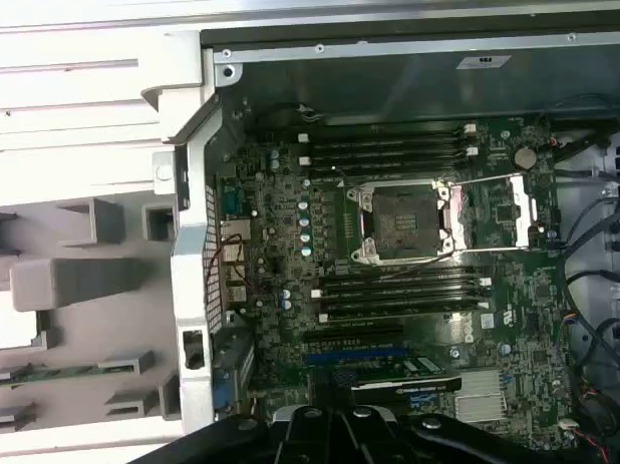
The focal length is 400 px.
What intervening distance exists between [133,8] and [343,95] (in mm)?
244

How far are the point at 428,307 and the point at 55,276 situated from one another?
290 millimetres

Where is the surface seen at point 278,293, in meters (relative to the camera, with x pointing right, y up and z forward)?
(-0.028, -0.055, 0.356)

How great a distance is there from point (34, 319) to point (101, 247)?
0.08m

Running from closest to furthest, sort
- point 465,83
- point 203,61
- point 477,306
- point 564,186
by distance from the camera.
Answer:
1. point 203,61
2. point 465,83
3. point 477,306
4. point 564,186

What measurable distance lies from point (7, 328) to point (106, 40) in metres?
0.28

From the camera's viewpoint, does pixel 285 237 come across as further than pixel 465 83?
Yes

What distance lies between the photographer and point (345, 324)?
1.171 feet

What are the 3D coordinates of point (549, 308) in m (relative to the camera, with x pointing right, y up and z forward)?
(0.220, -0.070, 0.363)

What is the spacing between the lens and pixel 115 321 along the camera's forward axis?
0.36 metres

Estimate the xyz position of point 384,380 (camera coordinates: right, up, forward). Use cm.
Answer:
(5.4, -10.8, 28.8)

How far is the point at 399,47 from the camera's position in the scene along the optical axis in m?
0.22

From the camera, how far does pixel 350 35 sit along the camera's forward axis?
0.21 m

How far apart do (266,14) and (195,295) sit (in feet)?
0.99

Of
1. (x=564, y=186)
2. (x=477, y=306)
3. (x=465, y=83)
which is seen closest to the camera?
(x=465, y=83)

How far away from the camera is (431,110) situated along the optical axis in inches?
13.61

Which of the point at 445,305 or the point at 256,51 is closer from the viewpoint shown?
the point at 256,51

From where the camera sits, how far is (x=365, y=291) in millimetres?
358

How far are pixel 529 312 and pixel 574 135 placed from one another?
7.02 inches

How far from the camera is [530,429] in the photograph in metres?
0.36

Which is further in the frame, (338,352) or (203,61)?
(338,352)

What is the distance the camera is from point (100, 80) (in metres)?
0.38

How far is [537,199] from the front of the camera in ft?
1.21
